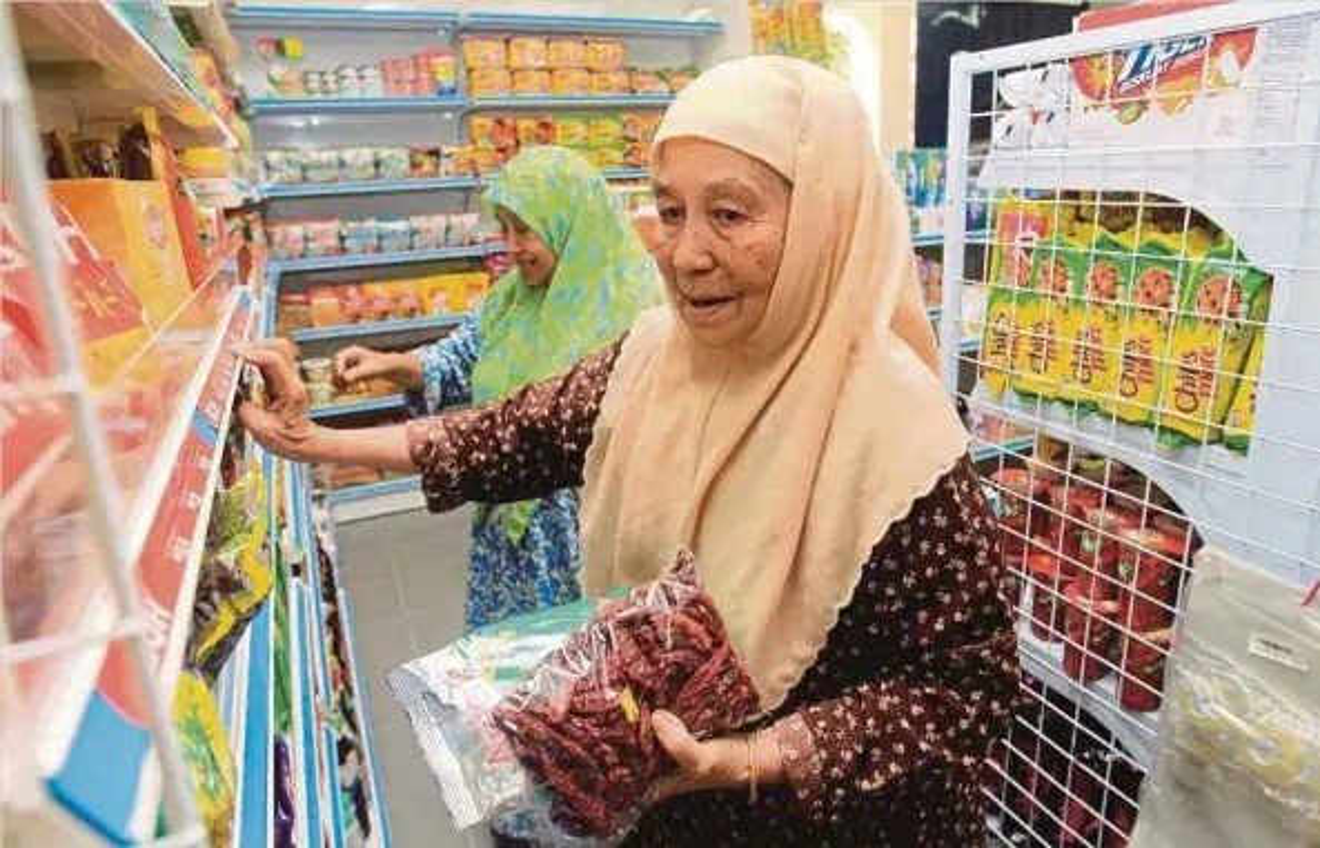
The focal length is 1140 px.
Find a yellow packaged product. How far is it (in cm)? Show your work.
Location: (1212, 346)
Edge pixels: (1178, 444), (1238, 252)
Size in the image = √((1238 − 1178)² + (444 − 252)²) = 201 px
True size ≈ 20.0 cm
Distance from the camera = focal length × true size ÷ size in the image = 1140 × 20.0 ÷ 201 = 113.4 cm
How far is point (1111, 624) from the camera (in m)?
1.260
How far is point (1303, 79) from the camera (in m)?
1.008
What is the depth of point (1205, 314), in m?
1.121
